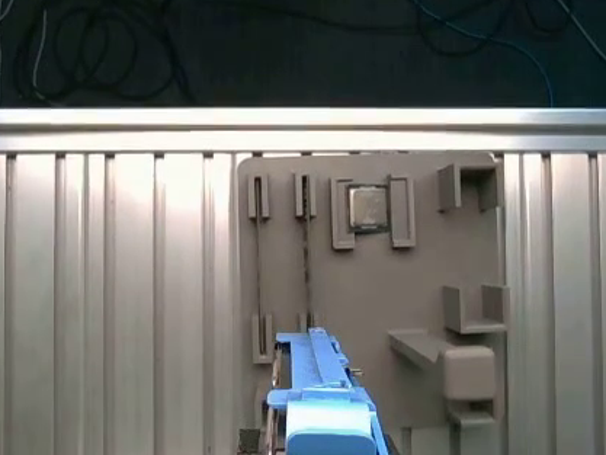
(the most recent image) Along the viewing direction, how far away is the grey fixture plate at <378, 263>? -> Estimated at 459 mm.
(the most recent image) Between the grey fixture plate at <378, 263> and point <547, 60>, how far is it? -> Close to 1078 mm.
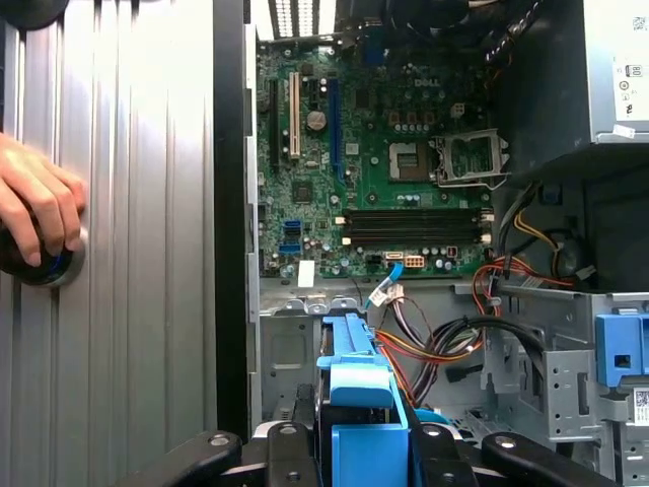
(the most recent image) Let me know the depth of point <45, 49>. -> Somewhere near 428 mm.
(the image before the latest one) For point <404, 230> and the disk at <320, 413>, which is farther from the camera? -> My answer is point <404, 230>.
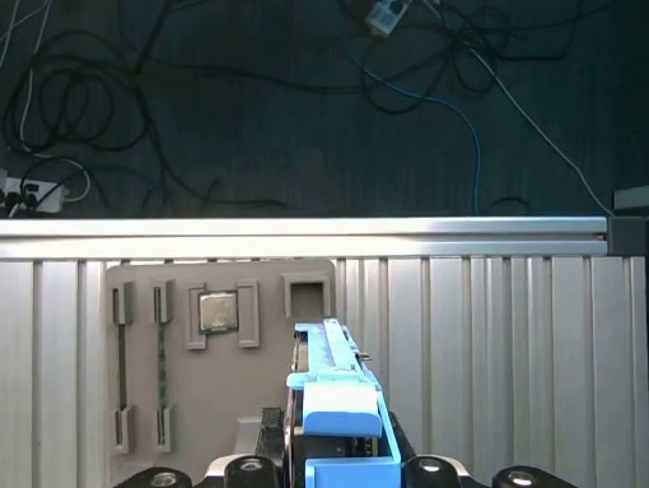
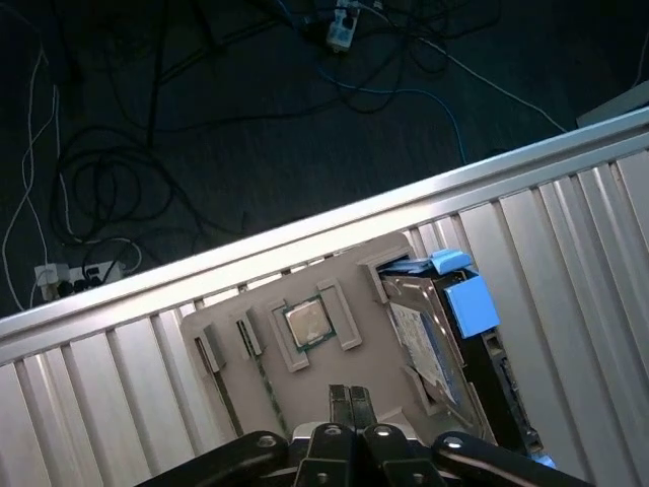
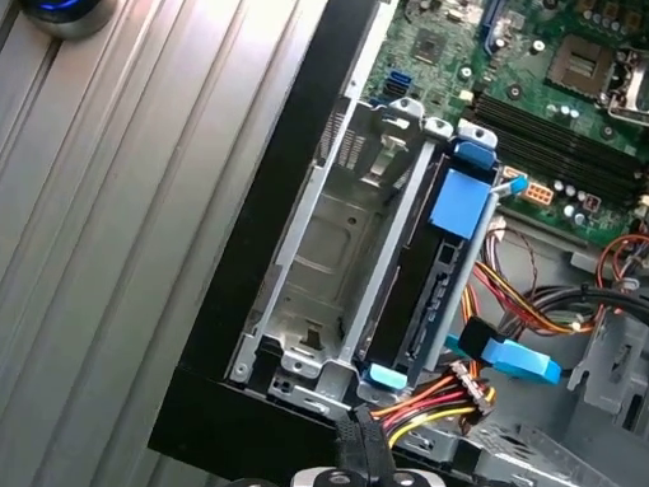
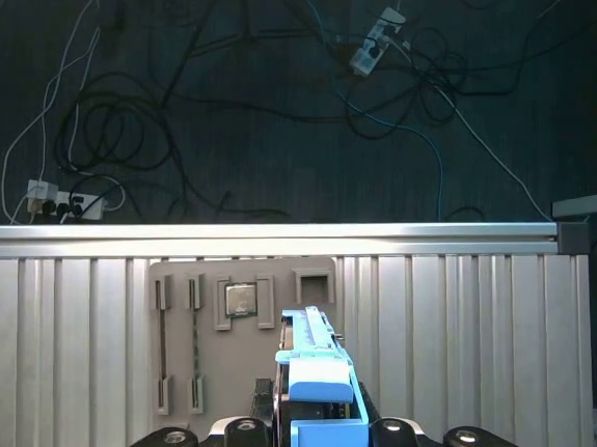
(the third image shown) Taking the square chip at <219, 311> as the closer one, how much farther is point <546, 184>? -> Point <546, 184> is 894 mm farther back.
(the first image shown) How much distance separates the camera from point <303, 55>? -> 1292 mm or so.
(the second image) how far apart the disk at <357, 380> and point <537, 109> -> approx 324 mm
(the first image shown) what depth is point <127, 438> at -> Roughly 449 mm.
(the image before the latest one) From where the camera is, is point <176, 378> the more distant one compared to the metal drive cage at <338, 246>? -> no
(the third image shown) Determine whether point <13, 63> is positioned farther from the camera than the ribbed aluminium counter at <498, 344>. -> yes
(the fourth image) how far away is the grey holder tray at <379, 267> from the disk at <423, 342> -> I get 82 mm.
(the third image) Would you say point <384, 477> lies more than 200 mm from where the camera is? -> no
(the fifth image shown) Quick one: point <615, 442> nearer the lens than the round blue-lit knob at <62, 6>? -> yes
